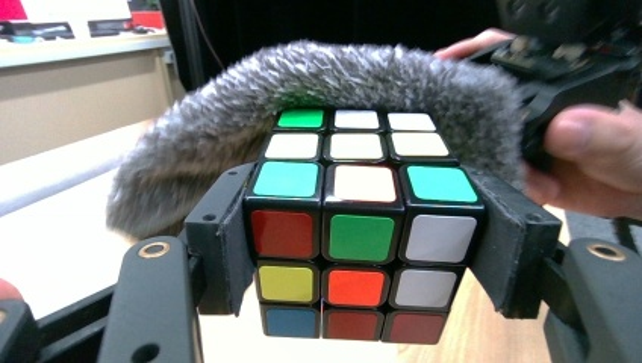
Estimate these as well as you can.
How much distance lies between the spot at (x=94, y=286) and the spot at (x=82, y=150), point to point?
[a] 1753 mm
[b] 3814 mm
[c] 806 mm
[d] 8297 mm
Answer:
[a] 1753 mm
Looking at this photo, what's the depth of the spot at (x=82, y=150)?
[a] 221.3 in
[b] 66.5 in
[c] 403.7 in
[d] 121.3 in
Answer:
[b] 66.5 in
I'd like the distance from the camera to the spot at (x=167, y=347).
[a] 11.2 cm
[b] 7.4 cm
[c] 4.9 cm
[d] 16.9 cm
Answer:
[c] 4.9 cm
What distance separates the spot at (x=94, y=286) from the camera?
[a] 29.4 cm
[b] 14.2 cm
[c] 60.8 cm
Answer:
[a] 29.4 cm
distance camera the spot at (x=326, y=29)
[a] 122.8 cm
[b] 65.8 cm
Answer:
[a] 122.8 cm
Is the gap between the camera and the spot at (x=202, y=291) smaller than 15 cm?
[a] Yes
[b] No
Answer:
[a] Yes
